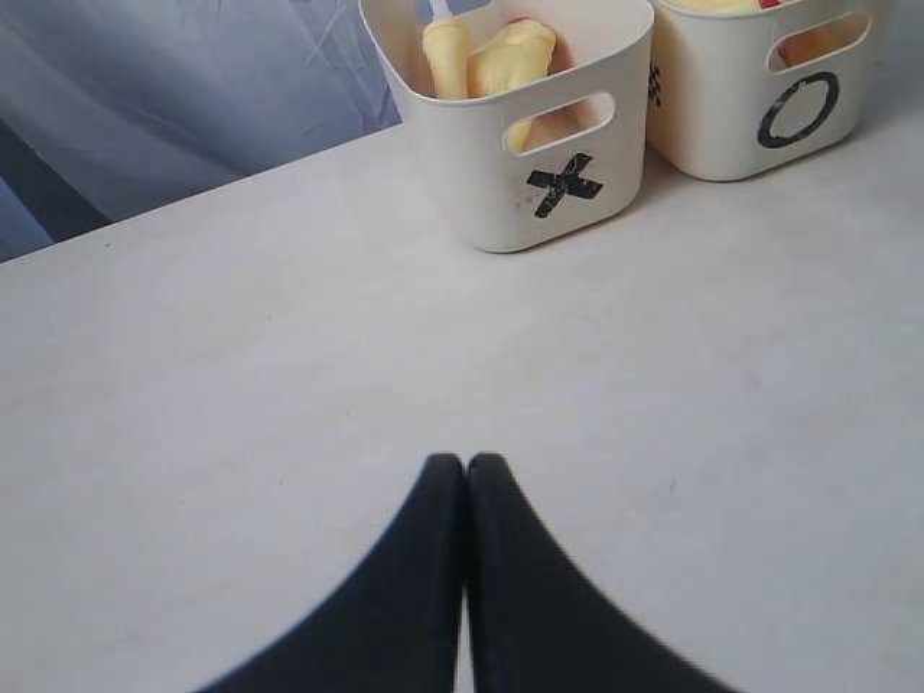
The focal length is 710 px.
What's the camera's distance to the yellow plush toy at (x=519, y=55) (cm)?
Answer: ~58.0 centimetres.
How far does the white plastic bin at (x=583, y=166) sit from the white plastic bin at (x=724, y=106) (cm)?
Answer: ~10.9 centimetres.
